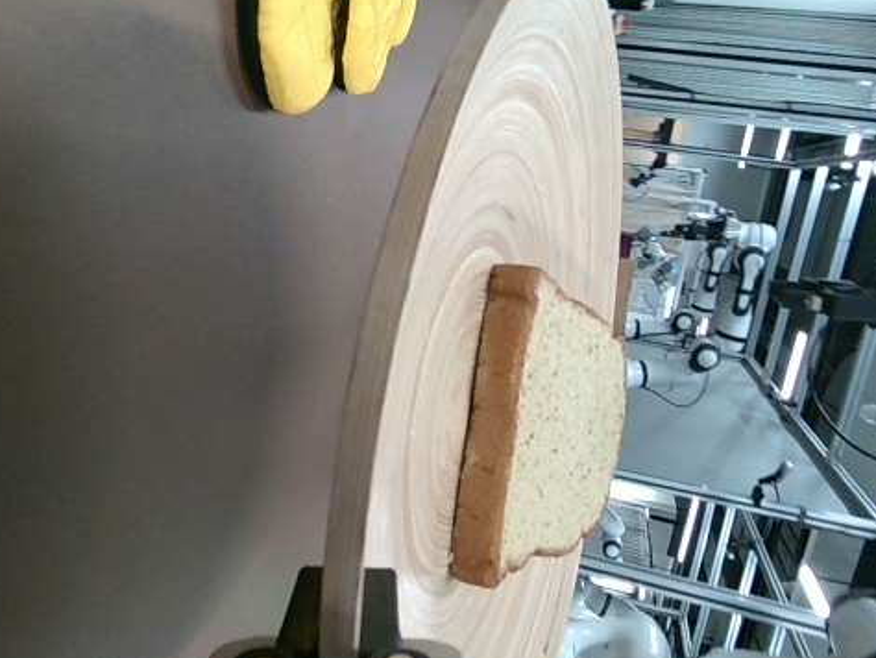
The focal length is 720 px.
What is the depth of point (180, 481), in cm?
35.6
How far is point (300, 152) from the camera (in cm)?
42.0
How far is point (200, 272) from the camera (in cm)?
33.8
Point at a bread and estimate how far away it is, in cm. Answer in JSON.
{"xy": [551, 424], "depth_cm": 24.7}
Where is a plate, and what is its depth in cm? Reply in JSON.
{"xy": [405, 296], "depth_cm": 13.0}
